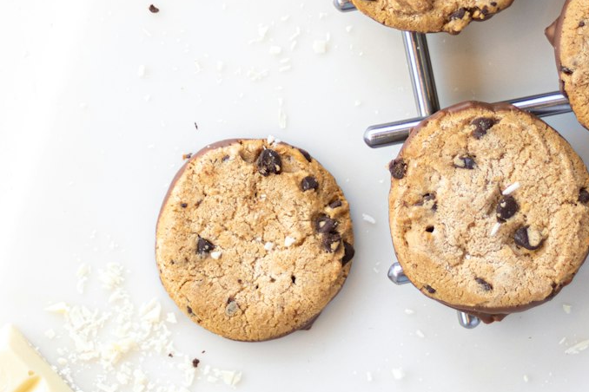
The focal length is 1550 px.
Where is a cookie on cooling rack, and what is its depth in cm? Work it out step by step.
Position in the image: (490, 208)
Opposite edges: (438, 112), (539, 302)
Size in pixels = √((539 − 438)² + (302 − 112)²) = 215 px
True size ≈ 6.2 cm
Depth = focal length × true size ÷ size in pixels = 1550 × 6.2 ÷ 215 = 44.7 cm
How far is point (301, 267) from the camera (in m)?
0.46
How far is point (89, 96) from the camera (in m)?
0.47
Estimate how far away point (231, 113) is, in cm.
47.3
